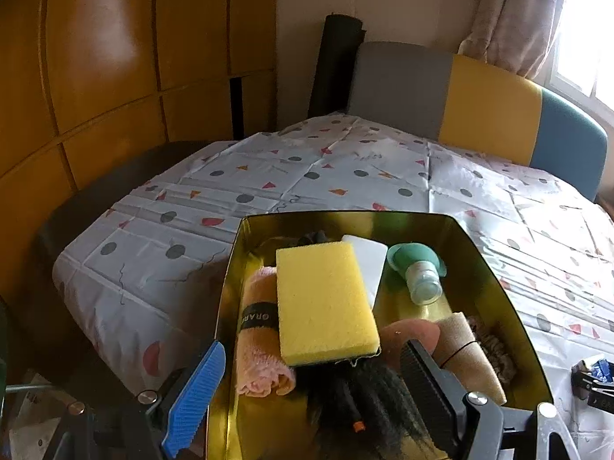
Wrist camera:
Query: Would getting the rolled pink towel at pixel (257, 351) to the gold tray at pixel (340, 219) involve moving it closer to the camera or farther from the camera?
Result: Farther.
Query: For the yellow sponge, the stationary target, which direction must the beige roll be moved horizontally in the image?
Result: Left.
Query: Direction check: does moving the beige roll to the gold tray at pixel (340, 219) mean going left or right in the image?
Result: Left.
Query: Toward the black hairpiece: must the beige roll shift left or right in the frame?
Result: Left.
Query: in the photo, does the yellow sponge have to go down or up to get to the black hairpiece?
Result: Down.
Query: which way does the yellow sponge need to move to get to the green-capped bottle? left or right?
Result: Right.
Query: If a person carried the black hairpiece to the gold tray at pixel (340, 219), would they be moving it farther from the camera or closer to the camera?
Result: Farther.
